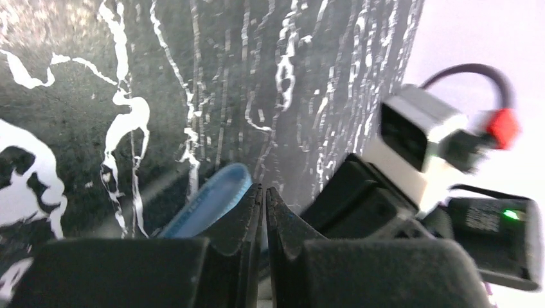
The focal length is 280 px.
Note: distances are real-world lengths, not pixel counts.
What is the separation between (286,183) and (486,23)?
1.918ft

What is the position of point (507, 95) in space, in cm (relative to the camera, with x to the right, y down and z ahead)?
(49.5, -12.5, 56.5)

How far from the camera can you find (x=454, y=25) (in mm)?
583

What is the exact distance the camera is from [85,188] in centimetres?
11.1

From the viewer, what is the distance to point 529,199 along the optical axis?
0.20 meters

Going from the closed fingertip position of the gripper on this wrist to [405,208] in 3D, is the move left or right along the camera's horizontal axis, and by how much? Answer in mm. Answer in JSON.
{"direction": "right", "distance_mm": 85}

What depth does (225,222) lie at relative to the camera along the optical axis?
9.1 centimetres

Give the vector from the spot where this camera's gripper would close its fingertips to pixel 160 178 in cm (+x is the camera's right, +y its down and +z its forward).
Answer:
(-5.2, -0.7, -0.8)

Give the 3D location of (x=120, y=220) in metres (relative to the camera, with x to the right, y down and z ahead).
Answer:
(-0.069, 0.030, 0.129)

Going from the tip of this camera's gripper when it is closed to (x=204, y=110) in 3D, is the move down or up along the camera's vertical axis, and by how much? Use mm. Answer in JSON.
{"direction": "up", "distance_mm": 43}

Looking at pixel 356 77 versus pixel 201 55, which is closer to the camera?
pixel 201 55

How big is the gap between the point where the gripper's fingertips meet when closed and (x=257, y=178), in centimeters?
7.6

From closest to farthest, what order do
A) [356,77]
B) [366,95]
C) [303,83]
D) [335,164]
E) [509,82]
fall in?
[303,83] → [356,77] → [335,164] → [366,95] → [509,82]

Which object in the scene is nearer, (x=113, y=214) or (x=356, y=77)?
(x=113, y=214)

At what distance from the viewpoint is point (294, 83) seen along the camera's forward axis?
22.6cm

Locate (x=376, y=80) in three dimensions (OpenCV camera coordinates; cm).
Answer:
(17.7, -12.4, 45.0)

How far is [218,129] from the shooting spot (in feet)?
0.55

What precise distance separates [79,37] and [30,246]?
0.08 m

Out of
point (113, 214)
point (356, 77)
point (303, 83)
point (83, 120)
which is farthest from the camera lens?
point (356, 77)

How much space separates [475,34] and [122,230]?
28.41 inches

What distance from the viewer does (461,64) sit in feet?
1.95

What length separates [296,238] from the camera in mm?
77

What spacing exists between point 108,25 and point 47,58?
2.4 centimetres

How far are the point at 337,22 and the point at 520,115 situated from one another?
54.5 centimetres

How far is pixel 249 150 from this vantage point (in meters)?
0.20

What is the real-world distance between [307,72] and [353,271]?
228mm

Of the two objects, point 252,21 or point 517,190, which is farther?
point 517,190
